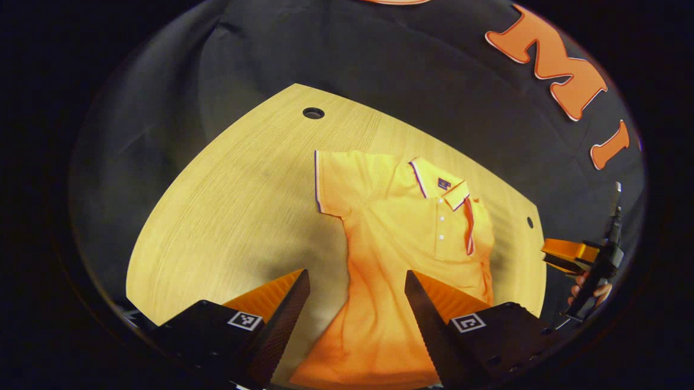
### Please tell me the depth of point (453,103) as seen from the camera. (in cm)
39.3 cm

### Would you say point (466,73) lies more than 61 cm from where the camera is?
Nope

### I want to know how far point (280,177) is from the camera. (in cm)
32.5 cm

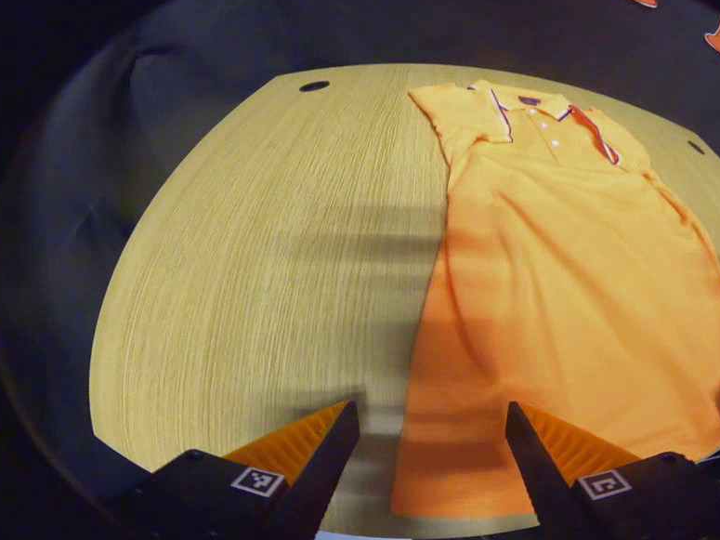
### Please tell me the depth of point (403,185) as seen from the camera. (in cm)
26.4 cm

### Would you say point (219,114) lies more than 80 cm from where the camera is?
Nope

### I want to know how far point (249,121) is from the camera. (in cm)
39.7 cm

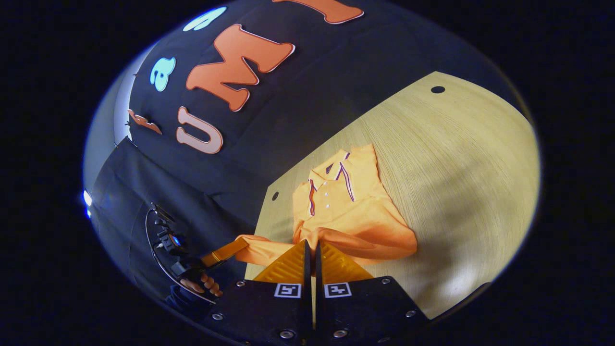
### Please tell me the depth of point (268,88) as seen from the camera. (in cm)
42.5 cm

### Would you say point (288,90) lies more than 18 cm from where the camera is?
Yep

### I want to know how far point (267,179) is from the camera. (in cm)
87.6 cm

